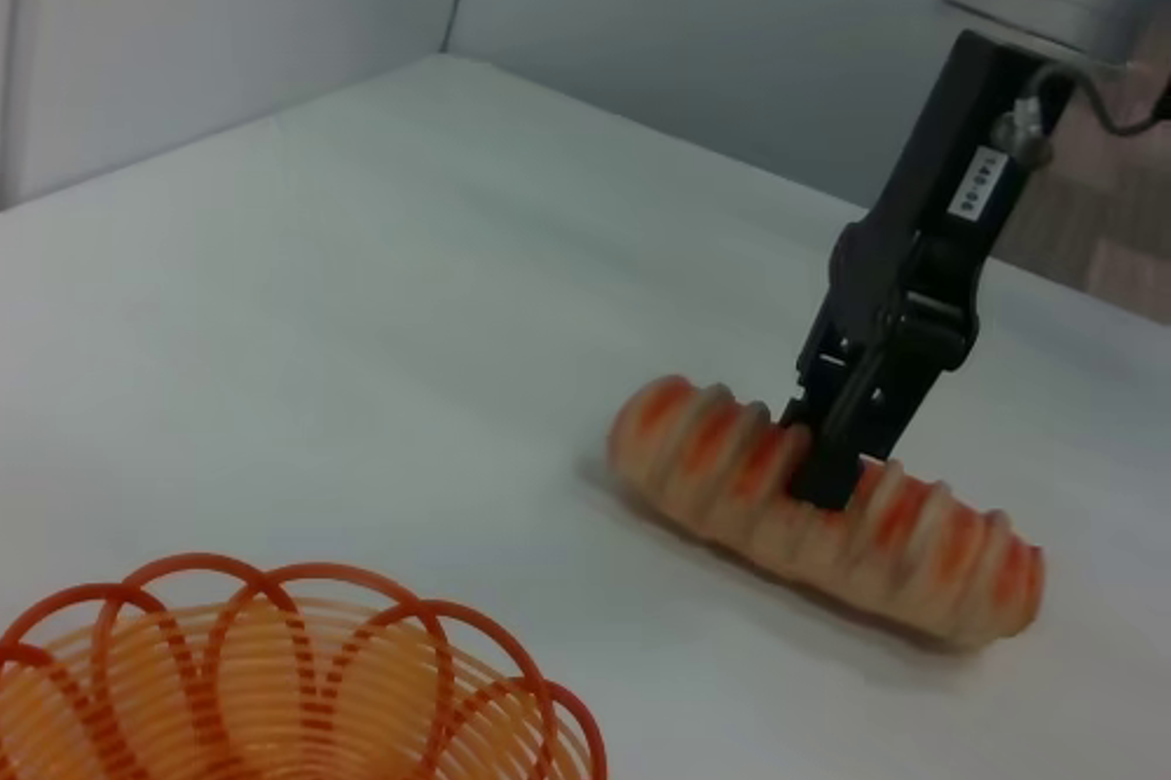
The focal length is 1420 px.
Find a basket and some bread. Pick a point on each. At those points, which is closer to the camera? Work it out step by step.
Basket: at (277, 771), depth ≈ 32.9 cm
Bread: at (944, 570), depth ≈ 42.1 cm
Compare the depths: 32.9 < 42.1
Closer: basket
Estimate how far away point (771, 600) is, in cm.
45.2
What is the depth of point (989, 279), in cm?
75.2
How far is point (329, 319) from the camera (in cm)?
54.7
